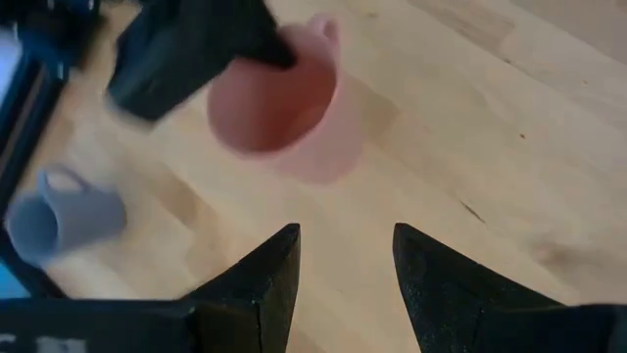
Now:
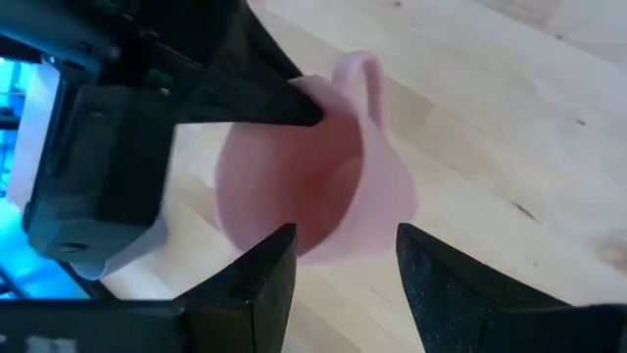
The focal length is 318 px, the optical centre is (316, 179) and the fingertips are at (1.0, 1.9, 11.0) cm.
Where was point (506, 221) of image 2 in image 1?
[456, 220]
